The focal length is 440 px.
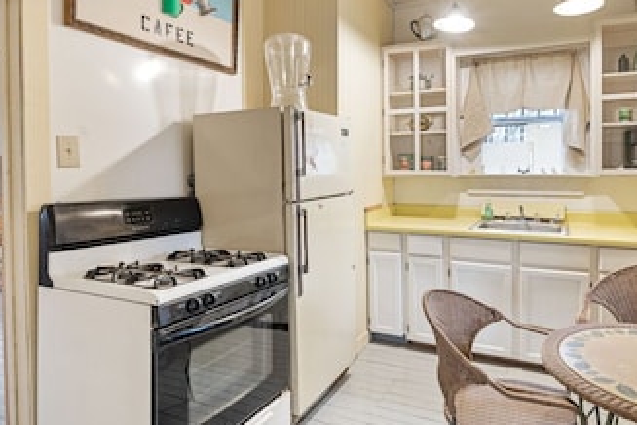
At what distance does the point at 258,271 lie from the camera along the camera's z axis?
203cm

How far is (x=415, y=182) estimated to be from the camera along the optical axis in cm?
379

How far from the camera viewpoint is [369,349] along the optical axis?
335cm

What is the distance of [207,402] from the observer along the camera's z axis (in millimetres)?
1836

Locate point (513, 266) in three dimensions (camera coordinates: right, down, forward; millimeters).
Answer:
(1310, 341, 2846)

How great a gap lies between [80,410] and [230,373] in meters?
0.52

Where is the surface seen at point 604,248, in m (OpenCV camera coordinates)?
(1.78, 0.21, 2.58)

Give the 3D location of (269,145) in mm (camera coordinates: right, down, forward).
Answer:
(-227, -354, 2247)

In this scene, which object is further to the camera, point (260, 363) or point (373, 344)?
point (373, 344)

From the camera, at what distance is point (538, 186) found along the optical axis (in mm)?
3307

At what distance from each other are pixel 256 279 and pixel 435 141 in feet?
7.35

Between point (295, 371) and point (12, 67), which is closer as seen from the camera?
point (12, 67)

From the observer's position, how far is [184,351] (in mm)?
1683

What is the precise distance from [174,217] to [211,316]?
78cm

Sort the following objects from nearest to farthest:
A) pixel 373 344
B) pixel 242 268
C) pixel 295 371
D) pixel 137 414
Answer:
pixel 137 414, pixel 242 268, pixel 295 371, pixel 373 344

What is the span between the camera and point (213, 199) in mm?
2492

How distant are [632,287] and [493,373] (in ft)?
3.88

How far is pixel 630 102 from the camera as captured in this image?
9.26ft

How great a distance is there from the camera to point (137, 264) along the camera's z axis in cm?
211

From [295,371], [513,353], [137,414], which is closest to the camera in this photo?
[137,414]

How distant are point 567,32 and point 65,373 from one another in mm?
3633

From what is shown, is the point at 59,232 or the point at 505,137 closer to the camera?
the point at 59,232

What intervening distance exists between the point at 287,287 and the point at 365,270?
1272 mm
